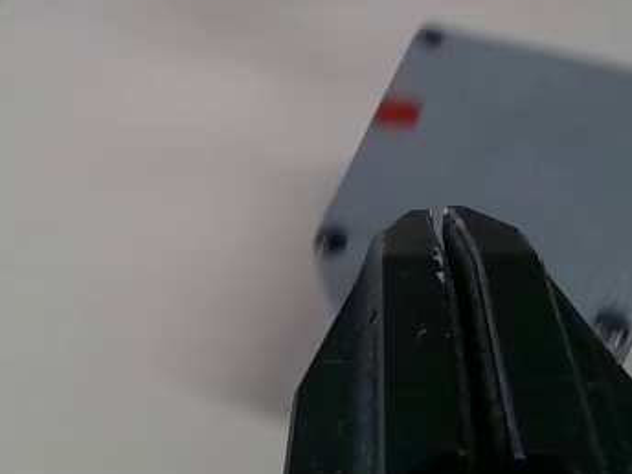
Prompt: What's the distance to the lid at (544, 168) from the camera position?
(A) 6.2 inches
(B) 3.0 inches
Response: (A)

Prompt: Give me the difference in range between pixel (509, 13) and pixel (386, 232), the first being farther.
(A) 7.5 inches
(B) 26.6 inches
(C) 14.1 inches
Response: (A)

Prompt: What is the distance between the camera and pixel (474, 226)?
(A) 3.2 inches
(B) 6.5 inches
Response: (A)

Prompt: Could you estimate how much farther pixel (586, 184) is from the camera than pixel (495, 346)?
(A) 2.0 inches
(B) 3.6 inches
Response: (B)

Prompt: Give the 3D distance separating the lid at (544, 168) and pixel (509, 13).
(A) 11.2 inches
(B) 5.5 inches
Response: (B)

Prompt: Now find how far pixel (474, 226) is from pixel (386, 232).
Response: 0.4 inches

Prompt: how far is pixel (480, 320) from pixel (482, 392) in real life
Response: 0.3 inches

